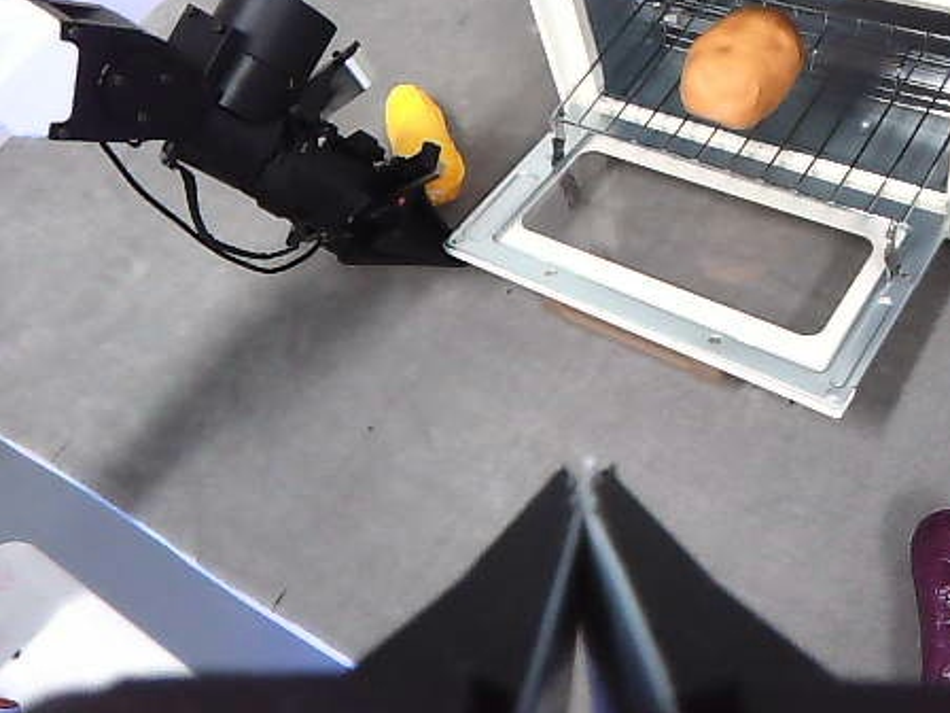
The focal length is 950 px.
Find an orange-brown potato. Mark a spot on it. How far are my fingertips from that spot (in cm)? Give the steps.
Where the fingertips would meet: at (590, 489), depth ≈ 13.4 cm
Orange-brown potato: at (741, 68), depth ≈ 57.9 cm
Forward = object depth − fingertip depth = 57.9 − 13.4 = 44.5 cm
Right of the fingertips ≈ 9.1 cm
Down from the fingertips ≈ -16.9 cm
Distance = √(forward² + right² + down²) = √(44.5² + 9.1² + (-16.9)²) = 48.5 cm
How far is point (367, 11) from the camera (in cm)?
90.8
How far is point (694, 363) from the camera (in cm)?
61.6
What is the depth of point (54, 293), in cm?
76.6
